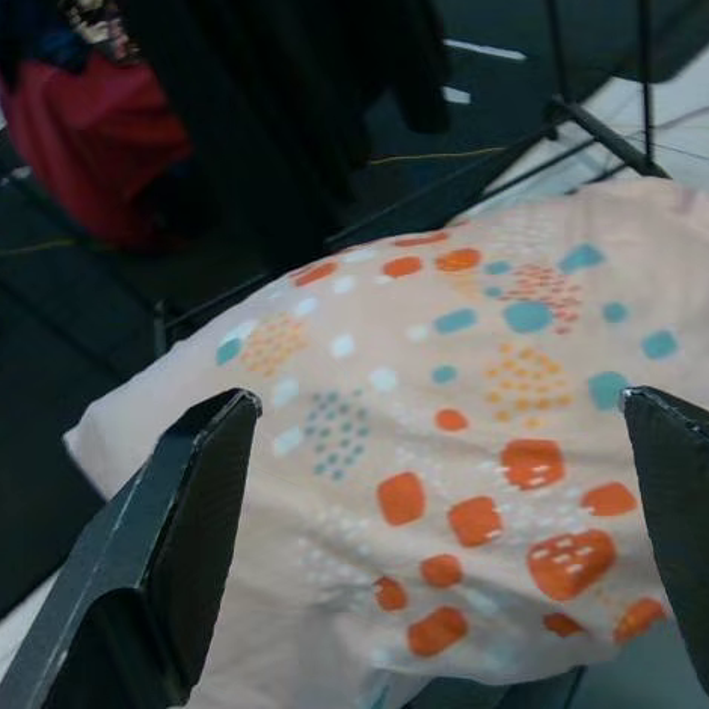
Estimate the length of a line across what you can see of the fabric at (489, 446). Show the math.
Real span ≈ 34.0 cm
Opposite edges: (403, 237), (578, 662)
Span in the image = √((578 − 403)² + (662 − 237)²) = 460 px
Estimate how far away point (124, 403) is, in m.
0.576
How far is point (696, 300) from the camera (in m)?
0.436
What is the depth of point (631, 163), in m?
1.104
